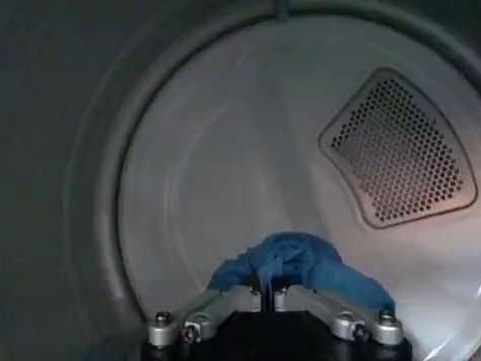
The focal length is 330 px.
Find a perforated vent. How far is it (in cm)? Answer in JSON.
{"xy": [400, 151], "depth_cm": 49.5}
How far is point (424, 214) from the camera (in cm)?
48.9
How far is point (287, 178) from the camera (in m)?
0.528
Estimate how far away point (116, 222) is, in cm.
53.6
